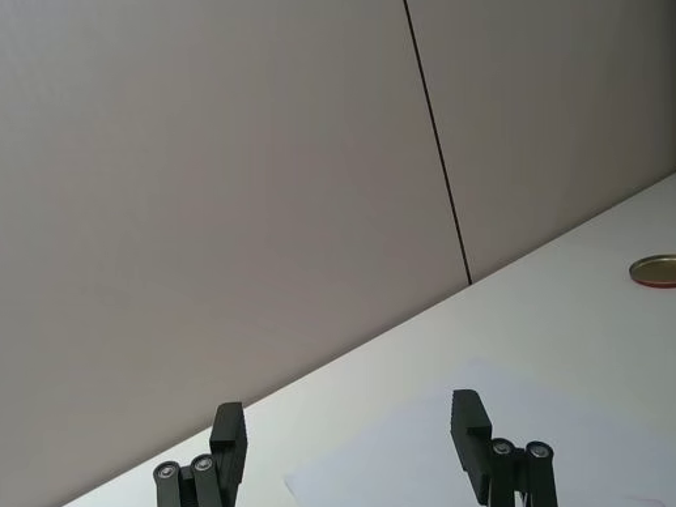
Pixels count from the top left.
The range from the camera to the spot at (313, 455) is forty centimetres.
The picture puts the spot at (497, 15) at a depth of fifty-nine centimetres.
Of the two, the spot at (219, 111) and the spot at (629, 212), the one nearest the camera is the spot at (219, 111).
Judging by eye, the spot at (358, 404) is forty-five centimetres from the camera.
